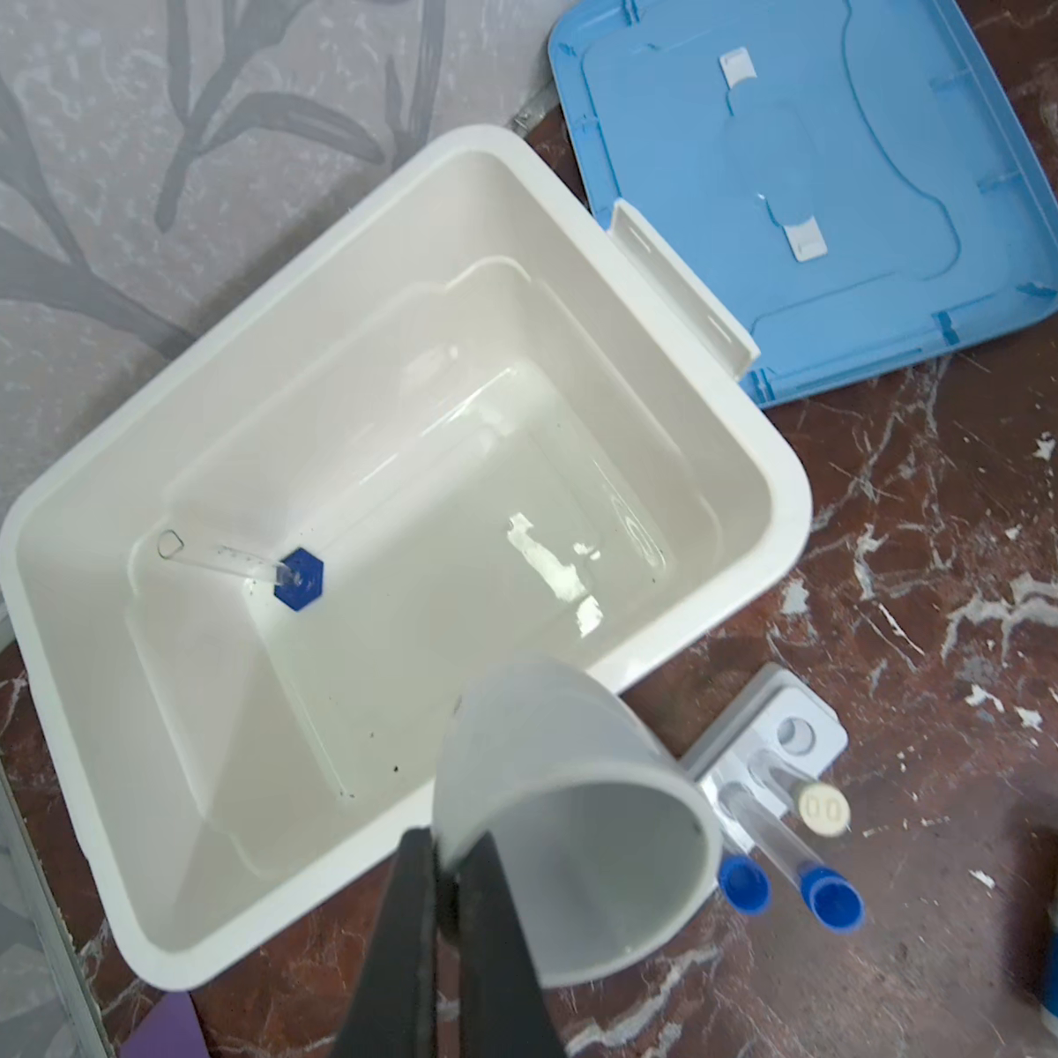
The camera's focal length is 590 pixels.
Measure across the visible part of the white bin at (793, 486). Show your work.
Physical size ≈ 35.2 cm
Edges: (51, 750), (706, 291)
Size in pixels = √((706 − 51)² + (750 − 291)²) = 800 px
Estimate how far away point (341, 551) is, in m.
0.441
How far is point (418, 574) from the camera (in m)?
0.422
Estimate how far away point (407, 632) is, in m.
0.416
